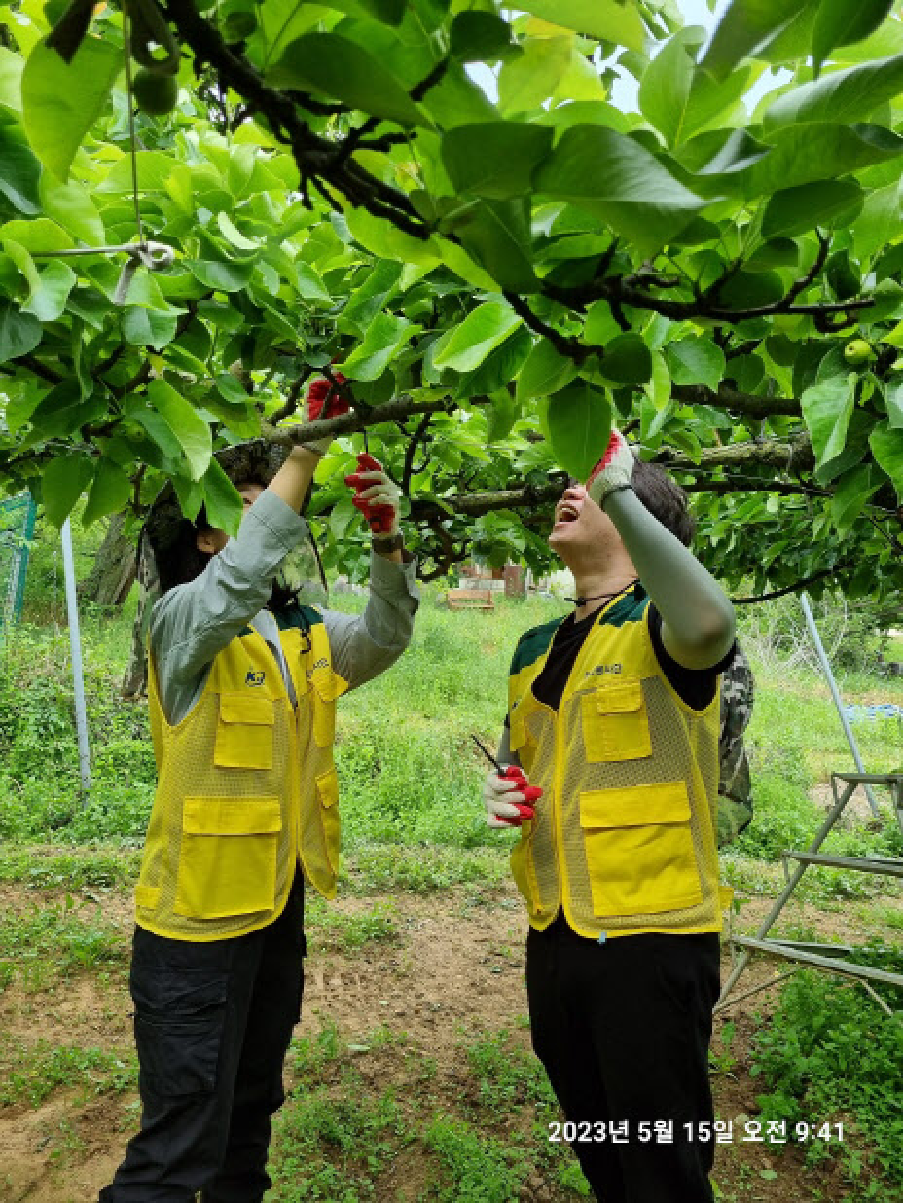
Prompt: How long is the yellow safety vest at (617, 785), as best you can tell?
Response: Approx. 0.58m.

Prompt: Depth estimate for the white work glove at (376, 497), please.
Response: Approx. 2.59m.

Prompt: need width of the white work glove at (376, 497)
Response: Approx. 0.10m.

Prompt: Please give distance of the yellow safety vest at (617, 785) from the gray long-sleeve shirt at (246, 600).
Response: Approx. 0.74m.

